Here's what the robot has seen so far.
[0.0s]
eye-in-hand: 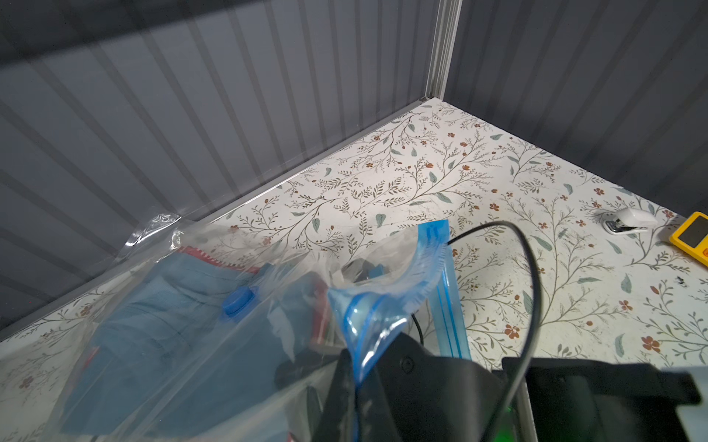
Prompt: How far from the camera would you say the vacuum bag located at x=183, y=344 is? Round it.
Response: Roughly 12 inches.

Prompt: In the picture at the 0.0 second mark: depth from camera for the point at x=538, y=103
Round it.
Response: Close to 21 inches.

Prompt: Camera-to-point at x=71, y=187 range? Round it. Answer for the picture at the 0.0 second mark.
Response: About 14 inches.

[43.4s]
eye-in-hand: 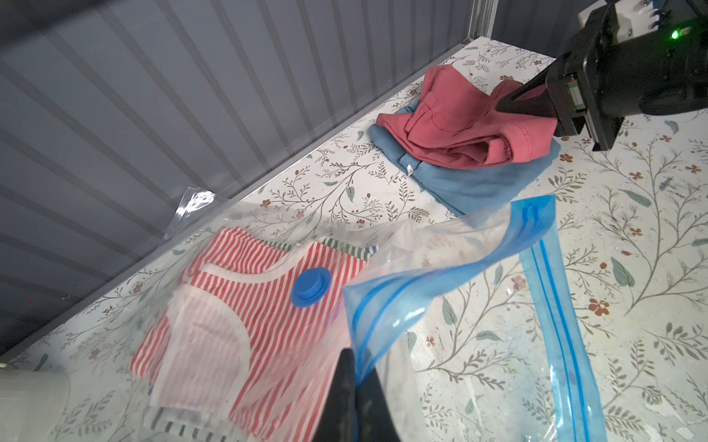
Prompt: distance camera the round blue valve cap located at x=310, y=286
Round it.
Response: The depth is 12 inches.

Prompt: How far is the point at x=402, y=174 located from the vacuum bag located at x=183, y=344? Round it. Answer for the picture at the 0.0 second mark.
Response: 17 inches or so.

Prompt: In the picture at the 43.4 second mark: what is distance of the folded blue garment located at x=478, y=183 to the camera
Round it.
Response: Approximately 14 inches.

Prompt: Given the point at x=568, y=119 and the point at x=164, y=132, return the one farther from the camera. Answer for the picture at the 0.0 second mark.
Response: That would be the point at x=568, y=119.

